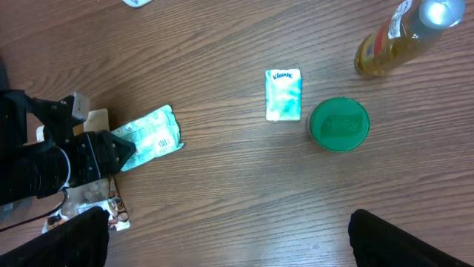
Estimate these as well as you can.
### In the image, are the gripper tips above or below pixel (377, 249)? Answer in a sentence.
In the image, the gripper tips are above pixel (377, 249).

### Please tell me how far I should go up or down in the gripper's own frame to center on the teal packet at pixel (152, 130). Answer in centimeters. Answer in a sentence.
You'd move 9.7 cm down.

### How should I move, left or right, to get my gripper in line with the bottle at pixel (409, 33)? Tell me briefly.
Looks like right.

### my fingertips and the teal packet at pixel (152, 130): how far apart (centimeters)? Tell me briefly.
Roughly 35.0 cm.

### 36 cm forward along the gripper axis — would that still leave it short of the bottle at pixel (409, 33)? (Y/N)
N.

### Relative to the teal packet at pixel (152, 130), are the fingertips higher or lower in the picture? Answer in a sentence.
The fingertips are lower in the picture.

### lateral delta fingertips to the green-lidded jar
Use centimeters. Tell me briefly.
12.1 cm to the right.

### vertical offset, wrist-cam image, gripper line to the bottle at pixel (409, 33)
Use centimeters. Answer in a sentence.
You need 6.3 cm up.

